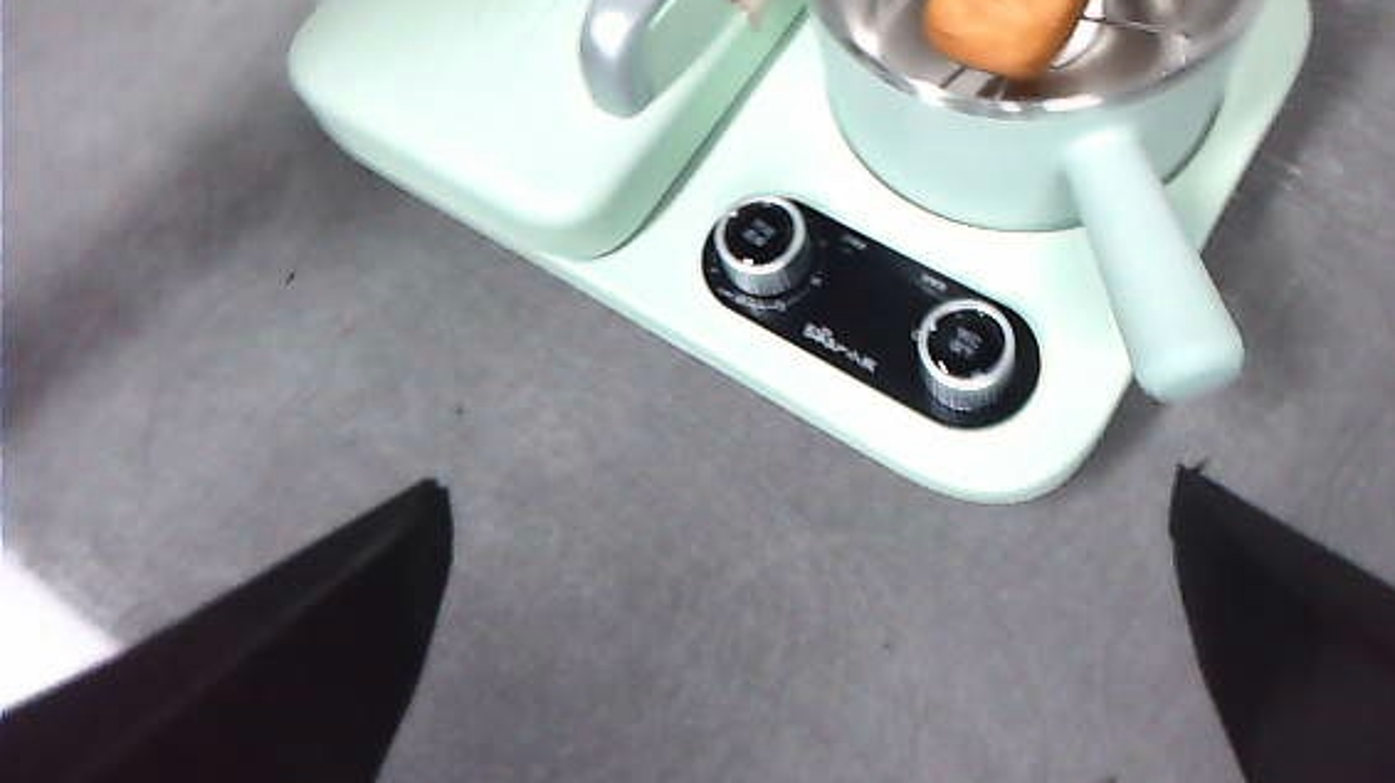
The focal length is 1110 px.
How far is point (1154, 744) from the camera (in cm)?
38.5
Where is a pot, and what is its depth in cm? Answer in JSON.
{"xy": [1067, 149], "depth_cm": 35.7}
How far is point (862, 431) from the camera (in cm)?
39.0
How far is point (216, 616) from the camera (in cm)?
9.1
